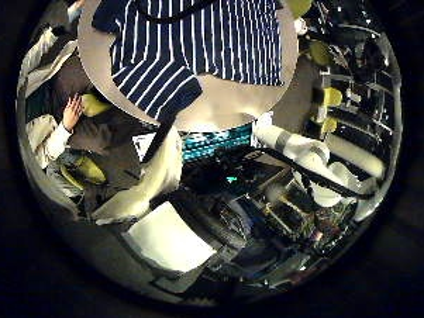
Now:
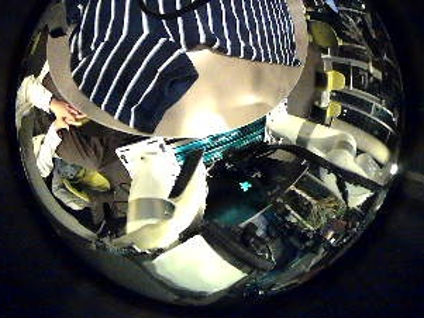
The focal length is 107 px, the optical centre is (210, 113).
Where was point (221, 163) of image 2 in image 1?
[212, 159]
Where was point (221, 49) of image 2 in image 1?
[219, 76]
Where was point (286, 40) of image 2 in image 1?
[272, 66]
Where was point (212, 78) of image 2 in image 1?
[211, 94]
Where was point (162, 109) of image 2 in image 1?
[177, 111]
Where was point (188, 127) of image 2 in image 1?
[192, 124]
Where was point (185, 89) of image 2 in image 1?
[193, 100]
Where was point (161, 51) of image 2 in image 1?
[181, 75]
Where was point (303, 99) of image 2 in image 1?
[298, 114]
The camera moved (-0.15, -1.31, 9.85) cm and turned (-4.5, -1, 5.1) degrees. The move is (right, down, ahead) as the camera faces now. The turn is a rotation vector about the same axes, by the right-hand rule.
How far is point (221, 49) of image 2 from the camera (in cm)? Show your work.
Same point in image 1: (219, 76)
Lens distortion: too large to triangulate
Depth ≈ 17.0 cm
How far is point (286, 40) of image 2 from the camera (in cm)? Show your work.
Same point in image 1: (272, 66)
Lens distortion: too large to triangulate
Depth ≈ 22.6 cm
